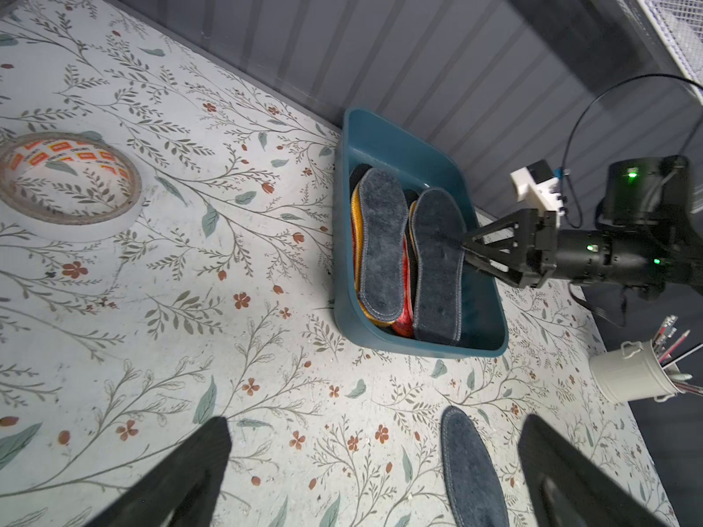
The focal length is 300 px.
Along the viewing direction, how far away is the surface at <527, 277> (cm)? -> Approximately 33.5 cm
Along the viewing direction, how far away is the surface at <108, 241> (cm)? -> Approximately 27.4 cm
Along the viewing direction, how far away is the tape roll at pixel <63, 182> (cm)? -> Approximately 27.8 cm
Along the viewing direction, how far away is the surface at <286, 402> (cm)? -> Approximately 28.1 cm
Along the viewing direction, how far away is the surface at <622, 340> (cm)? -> Approximately 65.2 cm
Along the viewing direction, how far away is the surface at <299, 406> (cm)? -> Approximately 28.5 cm
